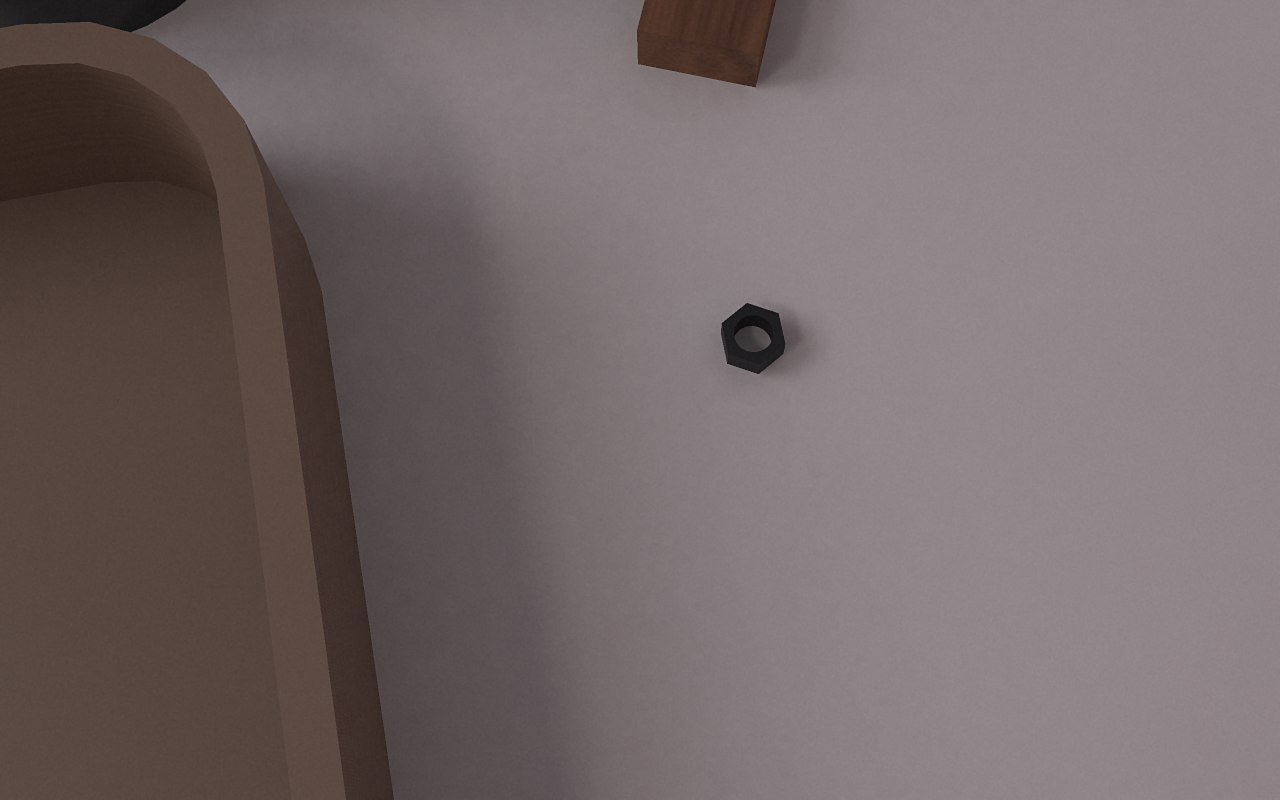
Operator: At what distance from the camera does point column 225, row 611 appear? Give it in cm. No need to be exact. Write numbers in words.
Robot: twenty-six centimetres
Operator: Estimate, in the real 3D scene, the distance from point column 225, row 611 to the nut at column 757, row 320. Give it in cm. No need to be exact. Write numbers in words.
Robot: ten centimetres
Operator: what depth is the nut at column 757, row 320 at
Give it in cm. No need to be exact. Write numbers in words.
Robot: twenty-eight centimetres
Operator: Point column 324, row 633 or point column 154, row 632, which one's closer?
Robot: point column 324, row 633
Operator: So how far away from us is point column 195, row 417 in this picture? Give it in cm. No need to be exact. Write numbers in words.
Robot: twenty-seven centimetres
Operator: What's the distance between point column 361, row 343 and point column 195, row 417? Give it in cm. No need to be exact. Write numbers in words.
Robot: three centimetres
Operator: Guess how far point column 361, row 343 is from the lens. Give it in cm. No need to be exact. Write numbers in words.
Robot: twenty-eight centimetres
